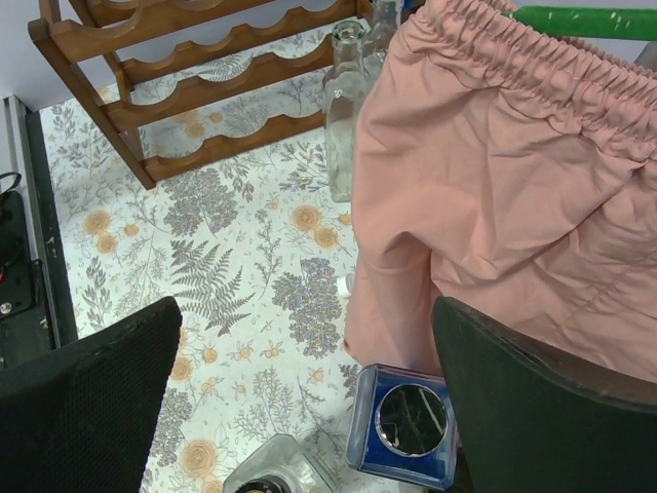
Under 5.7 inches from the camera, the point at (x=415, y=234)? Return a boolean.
false
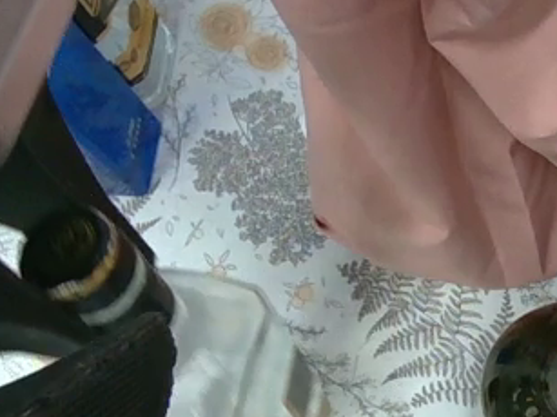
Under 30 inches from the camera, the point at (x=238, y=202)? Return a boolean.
true
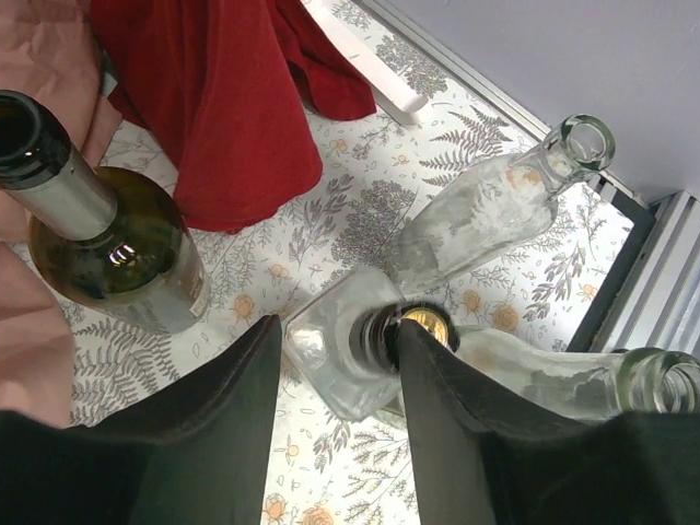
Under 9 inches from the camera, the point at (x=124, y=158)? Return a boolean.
false
